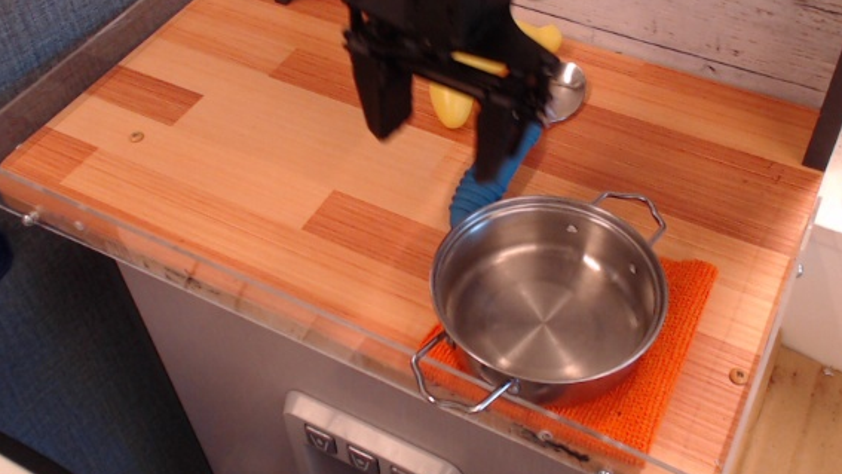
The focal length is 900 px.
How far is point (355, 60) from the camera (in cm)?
39.1
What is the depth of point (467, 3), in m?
0.347
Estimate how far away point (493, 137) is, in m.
0.375
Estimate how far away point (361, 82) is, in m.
0.397
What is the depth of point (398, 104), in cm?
41.8
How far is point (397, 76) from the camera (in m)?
0.408
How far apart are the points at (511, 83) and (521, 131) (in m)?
0.038
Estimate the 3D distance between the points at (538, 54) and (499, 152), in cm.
4.7
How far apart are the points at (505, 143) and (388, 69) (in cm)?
6.4
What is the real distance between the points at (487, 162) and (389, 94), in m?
0.056
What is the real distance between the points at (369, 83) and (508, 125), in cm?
6.9
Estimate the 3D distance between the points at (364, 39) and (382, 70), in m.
0.016
